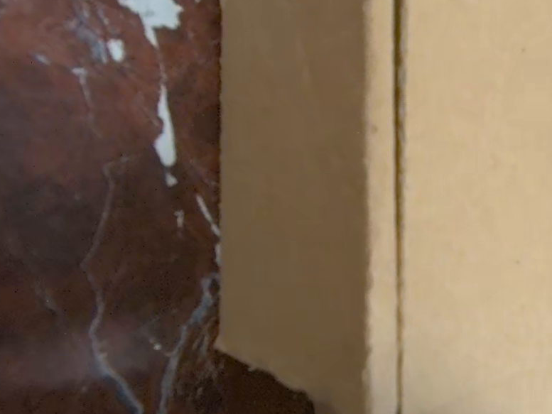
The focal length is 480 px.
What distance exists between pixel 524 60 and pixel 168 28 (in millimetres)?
69

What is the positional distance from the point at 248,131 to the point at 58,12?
0.034m

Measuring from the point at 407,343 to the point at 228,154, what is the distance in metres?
0.052

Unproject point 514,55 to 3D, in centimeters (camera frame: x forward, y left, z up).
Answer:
(8.1, -4.4, 2.7)

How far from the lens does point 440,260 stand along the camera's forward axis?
7.2cm

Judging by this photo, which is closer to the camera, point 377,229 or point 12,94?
point 377,229

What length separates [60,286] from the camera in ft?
0.312

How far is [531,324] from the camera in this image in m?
0.085

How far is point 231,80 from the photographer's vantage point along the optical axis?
101 millimetres

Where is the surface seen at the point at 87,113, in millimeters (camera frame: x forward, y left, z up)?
(97, 30, 15)

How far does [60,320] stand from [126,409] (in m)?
0.019

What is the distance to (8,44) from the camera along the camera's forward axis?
9.2 cm

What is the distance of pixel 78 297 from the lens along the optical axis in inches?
3.79

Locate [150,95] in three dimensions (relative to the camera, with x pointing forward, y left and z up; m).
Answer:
(0.102, 0.021, 0.019)

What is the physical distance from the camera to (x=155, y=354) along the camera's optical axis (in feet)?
0.334

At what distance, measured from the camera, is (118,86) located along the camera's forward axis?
10.0 centimetres

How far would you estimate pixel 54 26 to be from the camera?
0.313 feet

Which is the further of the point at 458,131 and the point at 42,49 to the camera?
the point at 42,49

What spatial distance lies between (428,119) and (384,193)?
13 millimetres

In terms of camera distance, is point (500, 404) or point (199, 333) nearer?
point (500, 404)
